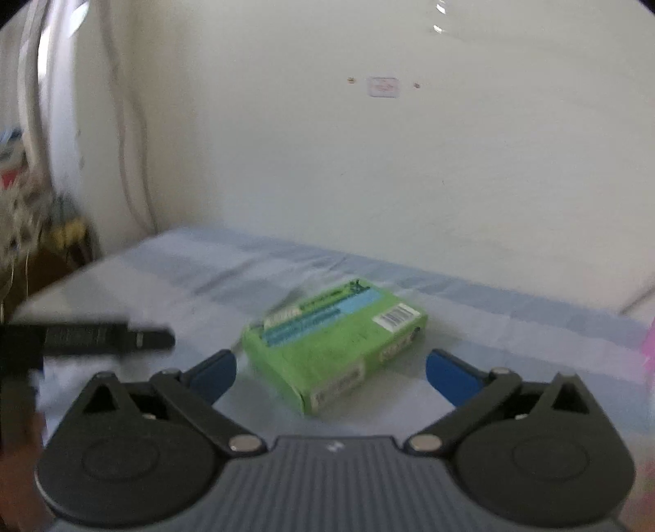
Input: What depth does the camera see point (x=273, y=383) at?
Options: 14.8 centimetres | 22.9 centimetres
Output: 22.9 centimetres
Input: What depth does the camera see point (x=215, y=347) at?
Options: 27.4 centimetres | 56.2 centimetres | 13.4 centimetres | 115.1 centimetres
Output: 27.4 centimetres
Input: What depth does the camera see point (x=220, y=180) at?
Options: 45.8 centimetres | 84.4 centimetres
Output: 45.8 centimetres
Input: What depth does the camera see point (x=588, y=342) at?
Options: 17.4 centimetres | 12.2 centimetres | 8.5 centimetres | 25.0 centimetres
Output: 25.0 centimetres
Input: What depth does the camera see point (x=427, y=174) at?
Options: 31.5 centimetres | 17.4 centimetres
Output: 31.5 centimetres
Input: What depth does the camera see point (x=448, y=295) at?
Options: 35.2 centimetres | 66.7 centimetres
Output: 35.2 centimetres
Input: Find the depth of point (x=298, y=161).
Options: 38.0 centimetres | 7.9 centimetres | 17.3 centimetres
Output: 38.0 centimetres
